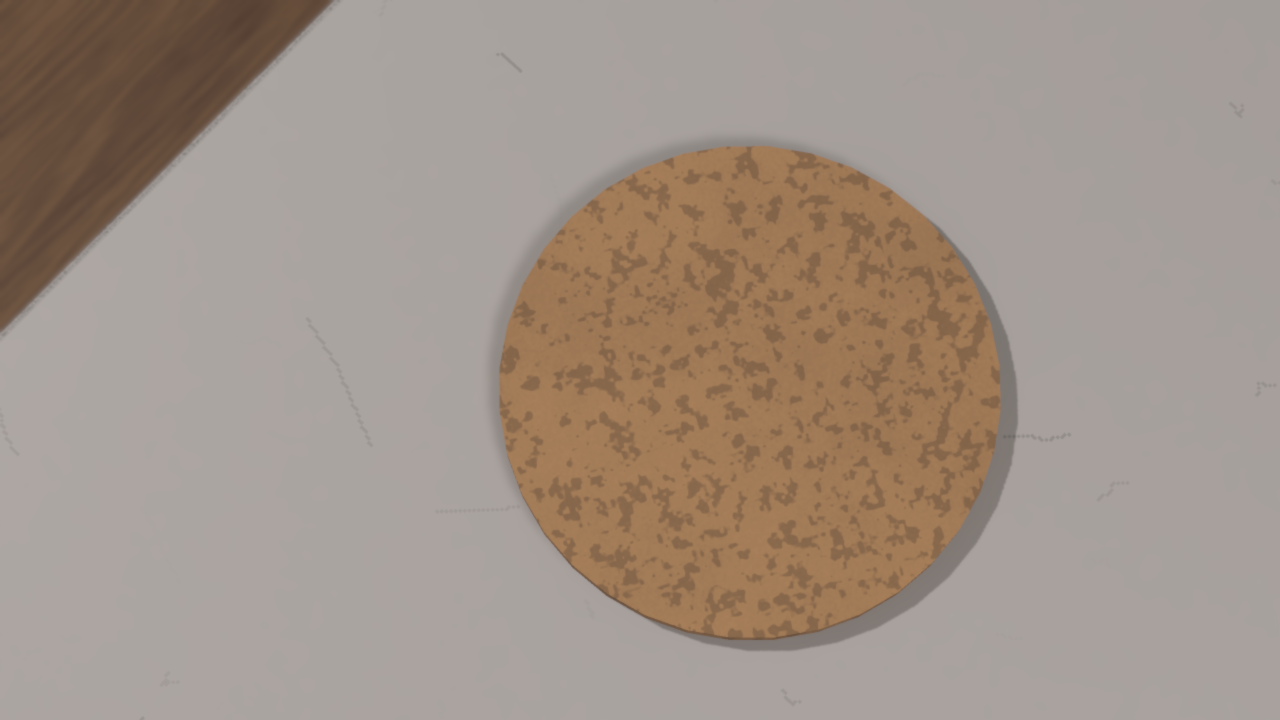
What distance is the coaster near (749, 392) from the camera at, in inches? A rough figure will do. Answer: about 23 inches
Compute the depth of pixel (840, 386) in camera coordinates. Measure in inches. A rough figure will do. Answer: about 23 inches
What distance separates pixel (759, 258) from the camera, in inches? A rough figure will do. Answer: about 23 inches
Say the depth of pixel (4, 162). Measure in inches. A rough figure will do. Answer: about 61 inches
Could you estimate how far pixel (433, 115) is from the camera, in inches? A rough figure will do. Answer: about 24 inches
